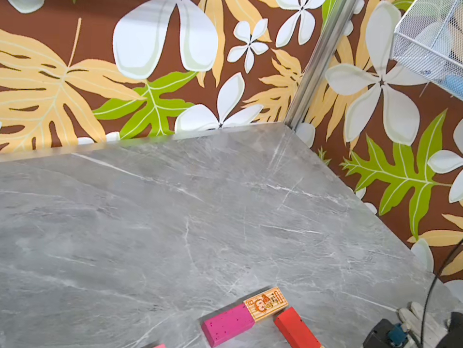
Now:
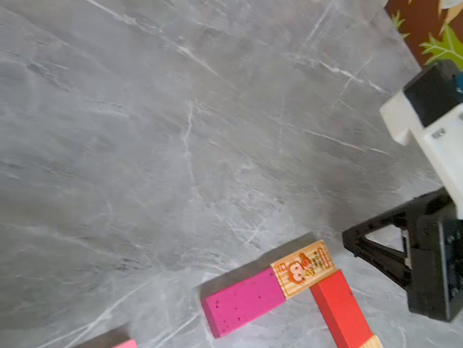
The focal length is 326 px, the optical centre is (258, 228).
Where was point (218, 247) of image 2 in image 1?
[210, 296]
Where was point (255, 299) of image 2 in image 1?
[235, 321]
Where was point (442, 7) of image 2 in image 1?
[346, 141]
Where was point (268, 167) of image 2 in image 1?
[238, 248]
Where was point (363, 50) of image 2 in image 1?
[296, 173]
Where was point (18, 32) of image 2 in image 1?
[91, 193]
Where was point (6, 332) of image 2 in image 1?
[93, 345]
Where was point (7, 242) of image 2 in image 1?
[91, 298]
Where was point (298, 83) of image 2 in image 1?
[254, 198]
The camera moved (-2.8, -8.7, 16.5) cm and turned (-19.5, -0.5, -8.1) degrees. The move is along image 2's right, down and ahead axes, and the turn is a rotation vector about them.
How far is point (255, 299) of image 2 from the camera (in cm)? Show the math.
Same point in image 1: (235, 321)
Lens distortion: small, but non-square pixels can throw off triangulation
Estimated depth ≈ 24.6 cm
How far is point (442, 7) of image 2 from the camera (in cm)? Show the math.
Same point in image 1: (346, 141)
Lens distortion: small, but non-square pixels can throw off triangulation
Estimated depth ≈ 50.6 cm
